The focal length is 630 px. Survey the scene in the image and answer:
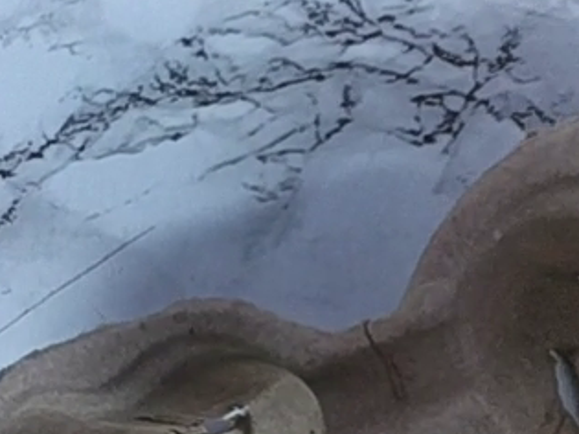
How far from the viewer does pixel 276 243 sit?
158mm

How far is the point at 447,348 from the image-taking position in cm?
9.4

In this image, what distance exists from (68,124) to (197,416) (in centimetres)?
9.5

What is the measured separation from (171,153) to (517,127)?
0.089 m

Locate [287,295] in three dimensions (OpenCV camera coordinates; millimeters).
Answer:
(0, 19, 157)

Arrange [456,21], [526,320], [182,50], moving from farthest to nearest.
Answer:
[182,50] > [456,21] > [526,320]

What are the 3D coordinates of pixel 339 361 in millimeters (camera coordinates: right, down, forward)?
(8, 22, 97)

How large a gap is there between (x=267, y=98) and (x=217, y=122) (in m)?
0.015

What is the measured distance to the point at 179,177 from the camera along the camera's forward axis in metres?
0.167

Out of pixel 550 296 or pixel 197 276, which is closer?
pixel 550 296

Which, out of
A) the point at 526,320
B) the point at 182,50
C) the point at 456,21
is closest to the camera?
the point at 526,320

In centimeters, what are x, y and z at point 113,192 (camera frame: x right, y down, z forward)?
(-4.9, -0.7, 17.2)

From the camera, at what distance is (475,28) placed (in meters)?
0.147

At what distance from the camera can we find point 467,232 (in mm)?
95

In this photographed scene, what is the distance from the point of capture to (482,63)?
0.146 metres

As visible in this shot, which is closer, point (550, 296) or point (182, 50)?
point (550, 296)

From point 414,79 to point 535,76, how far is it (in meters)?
0.030

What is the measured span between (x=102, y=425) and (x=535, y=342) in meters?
0.089

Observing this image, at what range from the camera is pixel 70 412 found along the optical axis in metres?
0.116

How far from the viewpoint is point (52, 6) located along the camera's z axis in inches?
7.21

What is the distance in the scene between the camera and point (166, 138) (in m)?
0.169

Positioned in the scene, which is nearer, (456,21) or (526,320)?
(526,320)

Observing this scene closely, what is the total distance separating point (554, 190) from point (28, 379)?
98 mm
